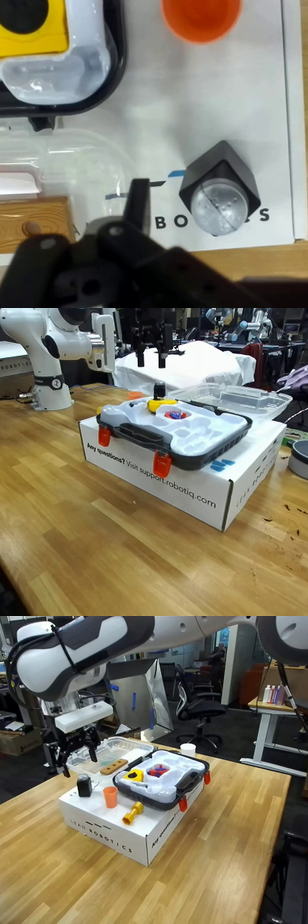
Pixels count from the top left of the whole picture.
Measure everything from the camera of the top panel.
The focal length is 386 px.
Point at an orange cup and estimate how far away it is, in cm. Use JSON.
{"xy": [202, 0], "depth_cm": 22.8}
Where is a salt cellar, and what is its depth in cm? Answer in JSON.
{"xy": [219, 191], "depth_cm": 20.0}
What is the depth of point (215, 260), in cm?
41.1
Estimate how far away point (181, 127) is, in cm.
25.9
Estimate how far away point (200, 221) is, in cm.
20.8
